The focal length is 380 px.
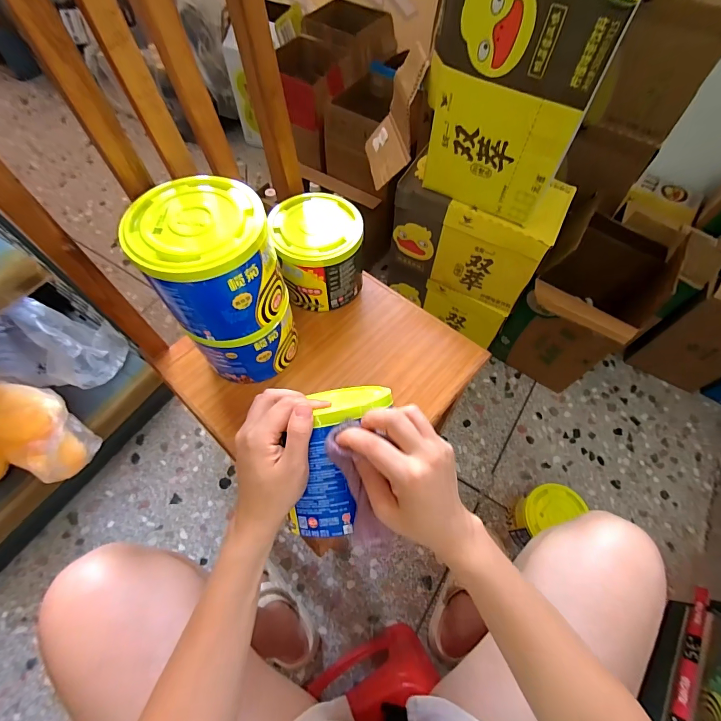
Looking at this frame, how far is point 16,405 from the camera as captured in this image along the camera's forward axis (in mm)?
703

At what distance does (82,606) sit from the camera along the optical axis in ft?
1.291

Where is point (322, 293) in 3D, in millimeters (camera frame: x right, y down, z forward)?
(-54, -100, 570)

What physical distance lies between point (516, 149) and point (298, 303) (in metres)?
0.420

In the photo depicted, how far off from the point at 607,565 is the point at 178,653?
428mm

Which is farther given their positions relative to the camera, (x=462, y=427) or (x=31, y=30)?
(x=462, y=427)

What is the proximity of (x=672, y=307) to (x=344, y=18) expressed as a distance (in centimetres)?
120.3

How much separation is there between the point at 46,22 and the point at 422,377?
498mm

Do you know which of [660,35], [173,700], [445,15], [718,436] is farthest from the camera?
[718,436]

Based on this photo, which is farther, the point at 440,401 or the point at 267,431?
the point at 440,401

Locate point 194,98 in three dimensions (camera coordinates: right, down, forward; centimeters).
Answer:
(-17.3, -27.6, 40.9)

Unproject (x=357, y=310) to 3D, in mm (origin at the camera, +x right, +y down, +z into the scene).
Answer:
(-2, -82, 615)

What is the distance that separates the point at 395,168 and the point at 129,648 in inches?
30.42

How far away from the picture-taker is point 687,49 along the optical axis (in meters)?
0.649

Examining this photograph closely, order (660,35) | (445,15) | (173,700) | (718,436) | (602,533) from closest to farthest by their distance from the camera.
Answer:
1. (173,700)
2. (602,533)
3. (445,15)
4. (660,35)
5. (718,436)

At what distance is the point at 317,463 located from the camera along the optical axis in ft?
1.126

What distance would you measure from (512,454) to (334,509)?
2.334 feet

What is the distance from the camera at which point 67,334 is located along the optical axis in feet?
2.585

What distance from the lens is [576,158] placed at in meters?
0.875

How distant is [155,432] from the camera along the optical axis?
3.089 feet

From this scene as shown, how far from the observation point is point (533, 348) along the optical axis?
0.925m

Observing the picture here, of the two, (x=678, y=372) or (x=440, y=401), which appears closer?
(x=440, y=401)

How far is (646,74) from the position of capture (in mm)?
705
